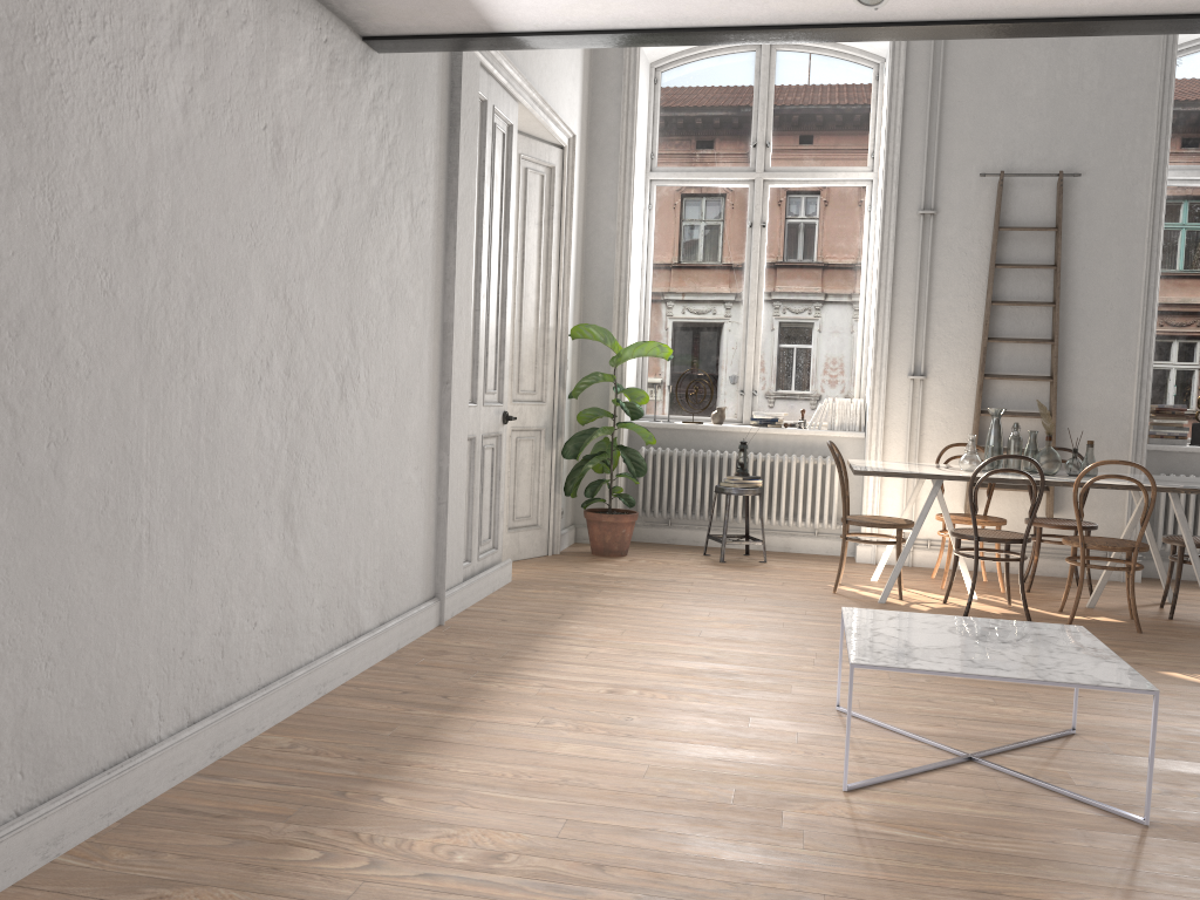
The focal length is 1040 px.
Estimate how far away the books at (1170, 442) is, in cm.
741.7
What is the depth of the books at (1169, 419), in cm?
741.4
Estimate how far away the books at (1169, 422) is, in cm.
742.0
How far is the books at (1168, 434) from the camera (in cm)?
741.2
